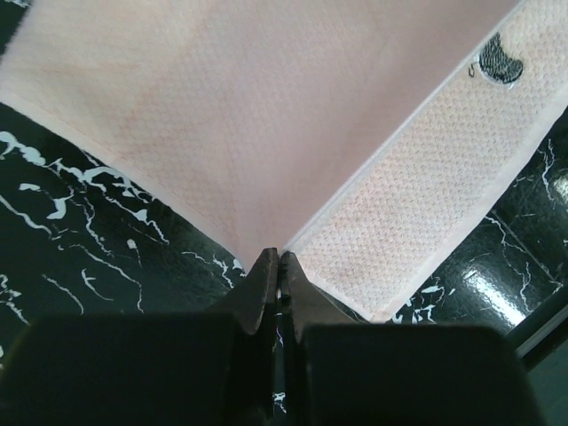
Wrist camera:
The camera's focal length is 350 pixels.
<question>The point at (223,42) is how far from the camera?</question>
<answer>~192 mm</answer>
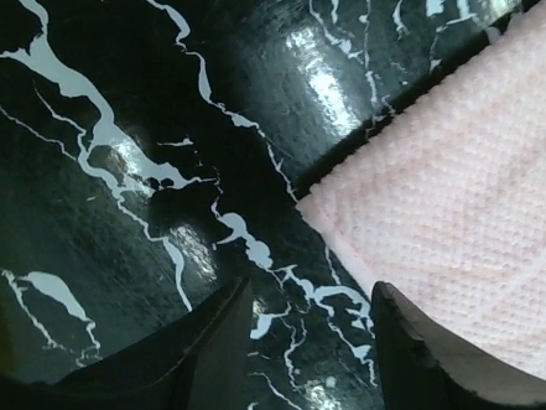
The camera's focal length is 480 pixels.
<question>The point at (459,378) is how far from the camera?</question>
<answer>~70 mm</answer>
